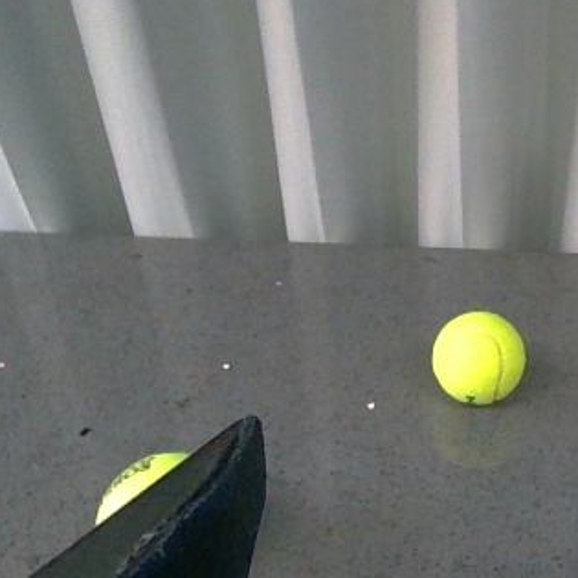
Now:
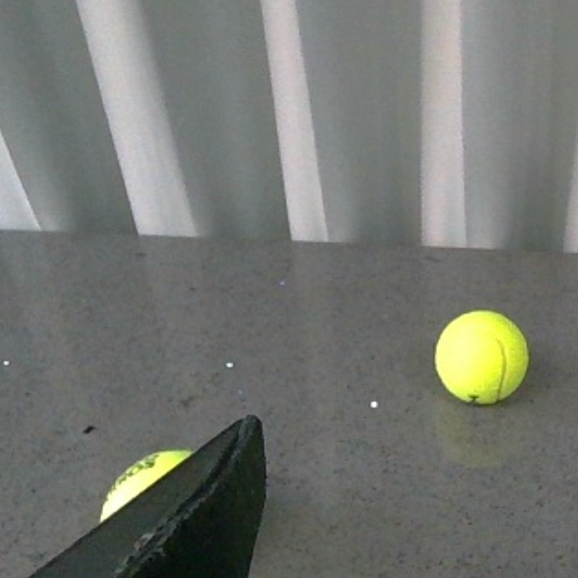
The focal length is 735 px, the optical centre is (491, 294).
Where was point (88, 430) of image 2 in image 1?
[85, 432]
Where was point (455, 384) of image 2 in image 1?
[453, 385]
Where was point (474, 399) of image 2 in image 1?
[471, 400]
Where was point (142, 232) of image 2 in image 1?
[138, 233]
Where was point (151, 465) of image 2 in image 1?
[146, 467]
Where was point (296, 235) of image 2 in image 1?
[293, 236]
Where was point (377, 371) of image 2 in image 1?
[373, 372]
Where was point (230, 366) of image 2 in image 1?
[226, 367]
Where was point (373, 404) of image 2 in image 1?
[370, 405]
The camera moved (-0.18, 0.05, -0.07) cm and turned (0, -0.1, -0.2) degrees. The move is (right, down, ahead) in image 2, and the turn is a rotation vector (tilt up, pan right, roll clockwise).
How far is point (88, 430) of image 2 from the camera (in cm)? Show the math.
In image 1: (85, 432)
Lens distortion: small
Without the rotation = (85, 432) rotated by (0, 0.1, 0.2) degrees = (86, 430)
Parallax in x = 86 - 88 = -2 px, too small to triangulate
Depth by eye ≈ 49.8 cm
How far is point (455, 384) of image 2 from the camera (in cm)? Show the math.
In image 1: (453, 385)
Lens distortion: small
Without the rotation = (453, 385) rotated by (0, 0.1, 0.2) degrees = (454, 385)
Parallax in x = 454 - 455 = -1 px, too small to triangulate
Depth by eye ≈ 52.0 cm
